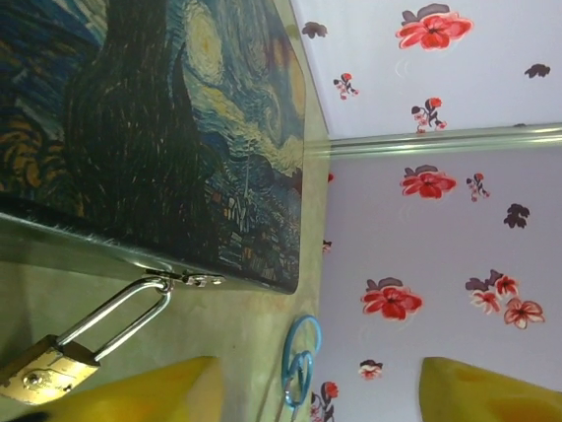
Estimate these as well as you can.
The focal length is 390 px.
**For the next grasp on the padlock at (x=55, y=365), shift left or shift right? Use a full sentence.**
In this image, the padlock at (x=55, y=365) sits on the gripper's left.

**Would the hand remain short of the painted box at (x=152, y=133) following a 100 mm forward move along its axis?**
nope

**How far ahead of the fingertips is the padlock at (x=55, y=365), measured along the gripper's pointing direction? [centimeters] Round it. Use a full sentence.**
Depth-wise, along the approach, the padlock at (x=55, y=365) lies in front of the fingers by 4 cm.

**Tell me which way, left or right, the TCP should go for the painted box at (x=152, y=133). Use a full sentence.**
Horizontally, the painted box at (x=152, y=133) is offset from the gripper to the left.

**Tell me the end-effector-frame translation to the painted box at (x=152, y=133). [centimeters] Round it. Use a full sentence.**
Using the gripper's own axes, the move from the fingertips to the painted box at (x=152, y=133) is 5 cm left, 4 cm up and 5 cm forward.

